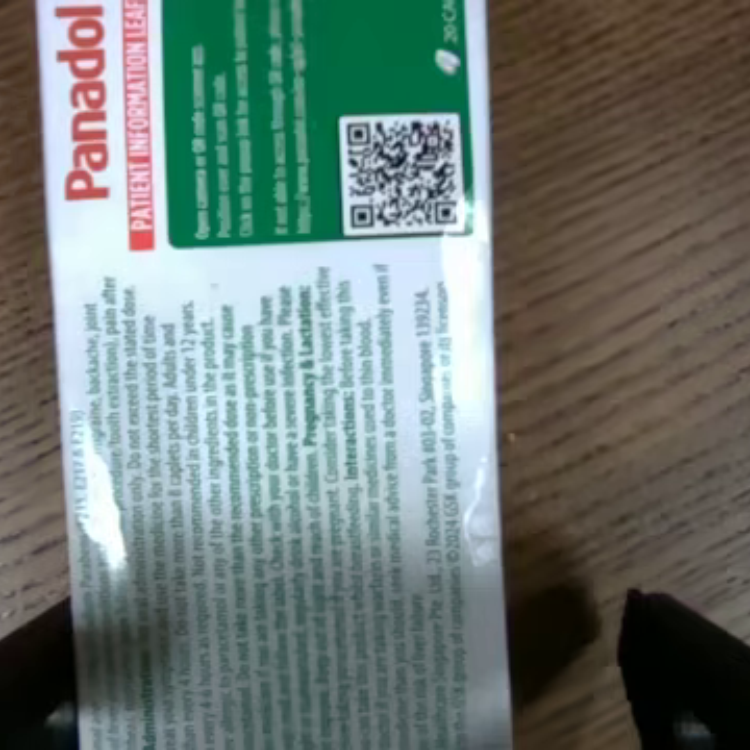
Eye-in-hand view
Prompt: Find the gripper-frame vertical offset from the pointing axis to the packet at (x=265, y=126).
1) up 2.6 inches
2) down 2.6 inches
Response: 1

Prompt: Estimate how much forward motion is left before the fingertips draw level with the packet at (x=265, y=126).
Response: 0.3 inches

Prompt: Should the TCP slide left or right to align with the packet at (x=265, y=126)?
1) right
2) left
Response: 2

